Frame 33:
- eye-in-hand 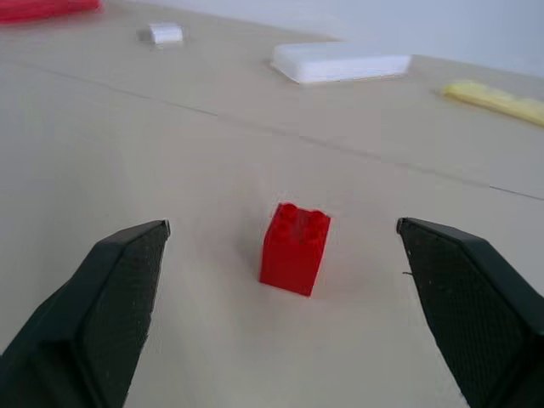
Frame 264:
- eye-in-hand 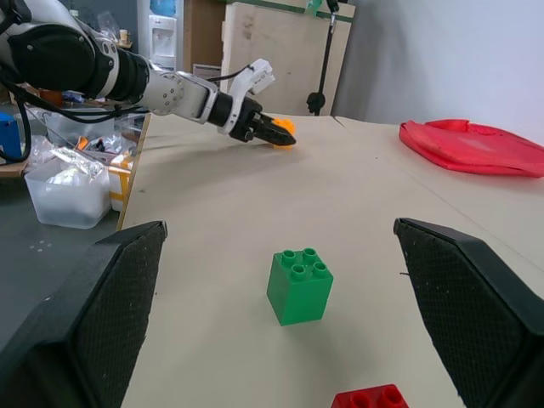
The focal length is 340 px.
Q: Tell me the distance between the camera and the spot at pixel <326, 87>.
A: 134 centimeters
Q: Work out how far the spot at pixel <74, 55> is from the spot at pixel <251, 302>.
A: 27 centimeters
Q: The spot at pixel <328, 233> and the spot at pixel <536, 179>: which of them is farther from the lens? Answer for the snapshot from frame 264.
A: the spot at pixel <536, 179>
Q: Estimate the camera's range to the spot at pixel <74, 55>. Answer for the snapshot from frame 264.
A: 30 centimeters
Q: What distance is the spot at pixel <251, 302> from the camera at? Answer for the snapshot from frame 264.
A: 24 centimeters
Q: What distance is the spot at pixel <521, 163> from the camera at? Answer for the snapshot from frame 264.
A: 57 centimeters
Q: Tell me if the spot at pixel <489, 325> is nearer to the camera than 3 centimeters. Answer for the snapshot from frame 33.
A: no
